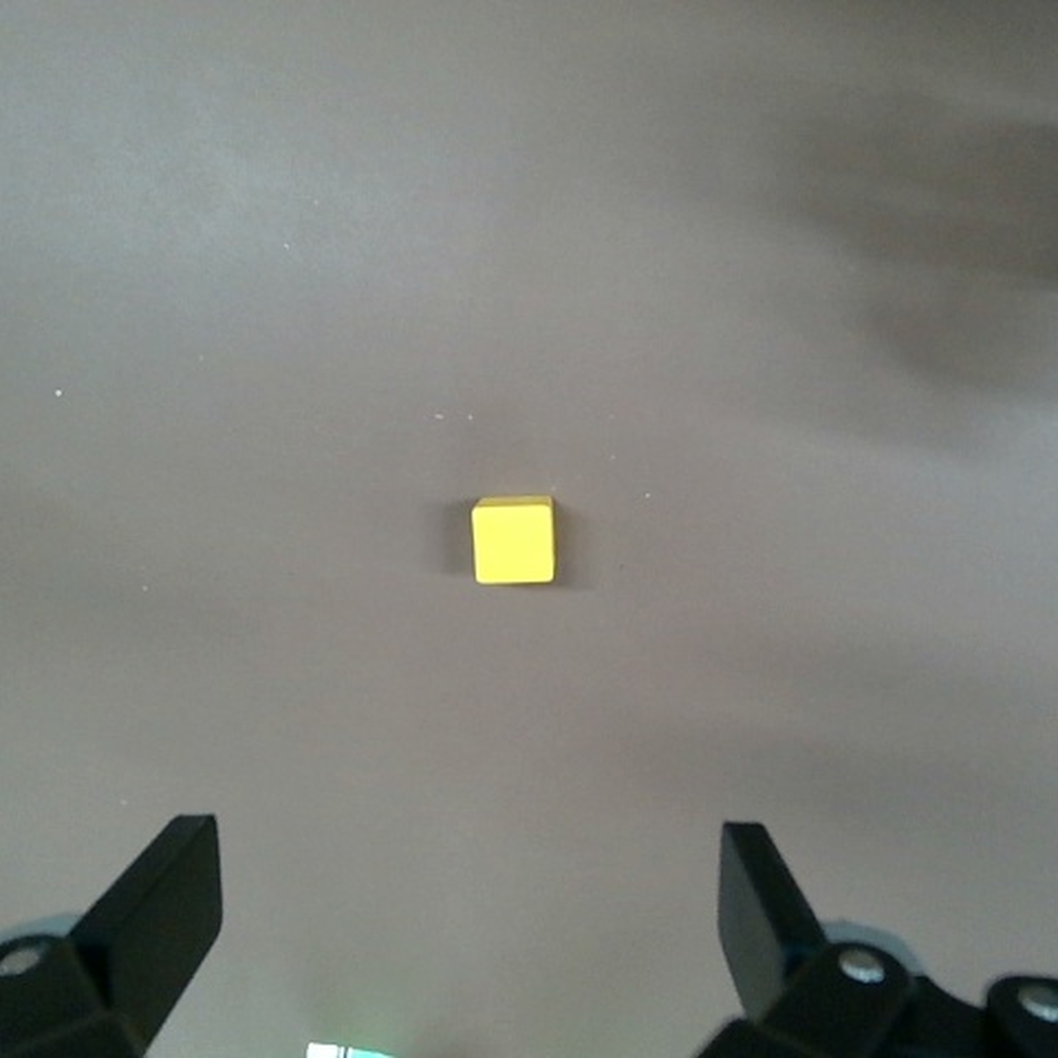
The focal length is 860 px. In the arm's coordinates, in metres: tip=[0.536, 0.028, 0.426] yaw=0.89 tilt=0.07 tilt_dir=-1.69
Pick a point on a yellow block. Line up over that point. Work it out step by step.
Yellow block: at (512, 527)
Where the gripper would land: (545, 535)
Error right in the picture ≈ -0.020 m
Error up in the picture ≈ 0.006 m
Picture right, in the arm's axes = (cos(yaw), sin(yaw)) = (cos(0.89), sin(0.89)) = (0.629, 0.777)
Picture up, in the arm's axes = (-sin(yaw), cos(yaw)) = (-0.777, 0.629)
Move = error right × picture right + error up × picture up = -0.020 × (0.629, 0.777) + 0.006 × (-0.777, 0.629) = (-0.017, -0.012) m
Target = tip + move = (0.536, 0.028) + (-0.017, -0.012) = (0.519, 0.016) m
Distance to move = √((-0.017)² + (-0.012)²) = 0.021 m
Lined up to begin with (within 0.02 m)? 0.021 ≥ 0.02, so no
